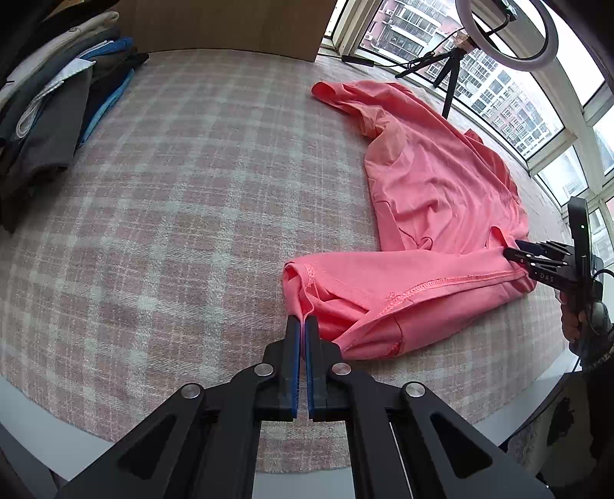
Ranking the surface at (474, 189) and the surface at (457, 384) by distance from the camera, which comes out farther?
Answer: Looks like the surface at (474, 189).
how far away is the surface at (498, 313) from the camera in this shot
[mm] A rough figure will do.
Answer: 220 mm from the camera.
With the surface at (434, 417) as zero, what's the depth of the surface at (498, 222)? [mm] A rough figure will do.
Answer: 226 mm behind.
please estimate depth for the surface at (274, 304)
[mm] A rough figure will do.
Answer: About 157 mm.
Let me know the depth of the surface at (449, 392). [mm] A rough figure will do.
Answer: It's roughly 166 mm from the lens.
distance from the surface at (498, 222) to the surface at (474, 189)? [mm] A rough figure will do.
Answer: About 66 mm.
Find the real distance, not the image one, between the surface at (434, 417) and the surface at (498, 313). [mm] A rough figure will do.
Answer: Roughly 270 mm.
